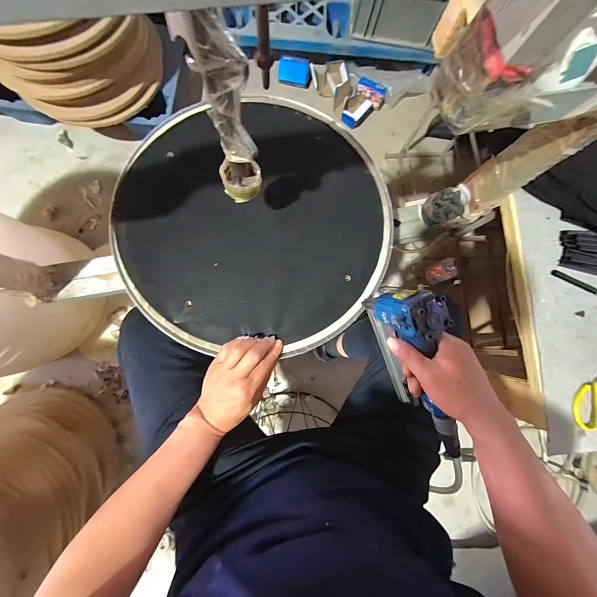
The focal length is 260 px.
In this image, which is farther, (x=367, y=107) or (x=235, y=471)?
(x=367, y=107)

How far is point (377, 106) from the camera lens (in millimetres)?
1145

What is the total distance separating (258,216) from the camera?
454 mm

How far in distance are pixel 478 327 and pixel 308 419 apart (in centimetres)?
66.7

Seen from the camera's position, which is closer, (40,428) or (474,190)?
(474,190)

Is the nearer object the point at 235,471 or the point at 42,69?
the point at 235,471

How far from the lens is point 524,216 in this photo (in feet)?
1.808

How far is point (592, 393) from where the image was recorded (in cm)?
51.1

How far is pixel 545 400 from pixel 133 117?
144.9cm

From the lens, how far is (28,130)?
3.538 ft

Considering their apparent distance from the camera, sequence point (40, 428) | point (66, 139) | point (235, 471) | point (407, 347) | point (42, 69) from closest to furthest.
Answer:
point (407, 347) → point (235, 471) → point (42, 69) → point (40, 428) → point (66, 139)

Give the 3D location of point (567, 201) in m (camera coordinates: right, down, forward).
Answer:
(0.587, -0.213, 0.561)

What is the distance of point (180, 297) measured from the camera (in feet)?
1.377

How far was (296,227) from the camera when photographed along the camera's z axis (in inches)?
18.02

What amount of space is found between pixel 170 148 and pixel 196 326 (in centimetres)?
36.5

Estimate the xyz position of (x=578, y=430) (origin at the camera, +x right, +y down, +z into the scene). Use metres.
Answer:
(0.549, 0.259, 0.503)

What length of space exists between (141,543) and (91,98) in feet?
3.972

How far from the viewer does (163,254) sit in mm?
422

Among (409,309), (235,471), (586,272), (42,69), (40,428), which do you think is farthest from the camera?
(40,428)

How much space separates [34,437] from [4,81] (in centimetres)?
109.7

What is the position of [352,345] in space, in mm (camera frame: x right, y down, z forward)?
(161, 139, 761)

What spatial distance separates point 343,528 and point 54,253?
1.037m

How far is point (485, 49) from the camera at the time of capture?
0.228 m
